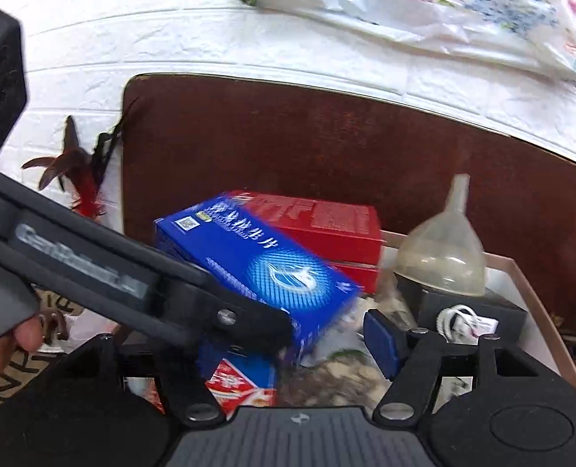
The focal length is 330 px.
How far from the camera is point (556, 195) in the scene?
11.91 inches

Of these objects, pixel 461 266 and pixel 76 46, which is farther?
pixel 76 46

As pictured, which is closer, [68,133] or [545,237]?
[545,237]

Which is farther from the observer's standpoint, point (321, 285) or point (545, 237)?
point (545, 237)

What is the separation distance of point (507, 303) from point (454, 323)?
67 millimetres

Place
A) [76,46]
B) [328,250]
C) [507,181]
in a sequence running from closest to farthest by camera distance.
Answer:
1. [328,250]
2. [507,181]
3. [76,46]

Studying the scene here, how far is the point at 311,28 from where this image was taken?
0.335 metres

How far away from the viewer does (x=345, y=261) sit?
22.2 cm

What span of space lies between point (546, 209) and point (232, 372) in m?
0.391

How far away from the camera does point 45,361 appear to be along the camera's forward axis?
0.795 feet

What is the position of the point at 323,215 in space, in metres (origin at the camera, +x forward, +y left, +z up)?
(0.257, -0.028, 0.014)

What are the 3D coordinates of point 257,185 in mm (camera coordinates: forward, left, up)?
(404, 38, 59)

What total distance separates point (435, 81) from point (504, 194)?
0.507ft

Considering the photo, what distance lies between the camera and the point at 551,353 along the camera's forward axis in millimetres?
186

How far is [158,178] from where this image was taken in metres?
0.439

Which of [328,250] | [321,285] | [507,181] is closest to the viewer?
[321,285]

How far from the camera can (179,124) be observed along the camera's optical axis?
0.401 metres

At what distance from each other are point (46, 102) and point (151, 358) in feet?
2.024

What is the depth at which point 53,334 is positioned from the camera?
268 millimetres

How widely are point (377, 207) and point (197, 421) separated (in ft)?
1.145

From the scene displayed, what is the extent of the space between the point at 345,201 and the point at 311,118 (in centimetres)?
10.4

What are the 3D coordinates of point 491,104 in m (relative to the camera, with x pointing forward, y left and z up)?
(0.318, -0.240, 0.155)

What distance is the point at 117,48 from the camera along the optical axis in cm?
39.3
